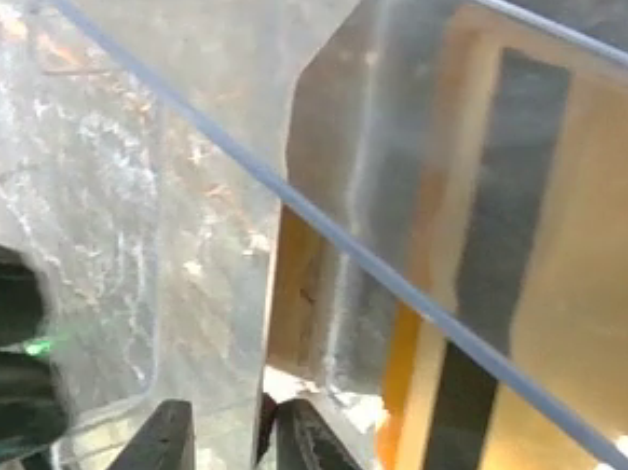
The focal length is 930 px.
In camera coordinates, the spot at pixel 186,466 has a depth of 12 cm.
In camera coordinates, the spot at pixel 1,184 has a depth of 38 cm.
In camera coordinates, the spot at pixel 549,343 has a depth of 14 cm.
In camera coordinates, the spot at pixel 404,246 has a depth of 16 cm.
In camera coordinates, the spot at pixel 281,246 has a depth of 19 cm.
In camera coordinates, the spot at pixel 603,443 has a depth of 13 cm.
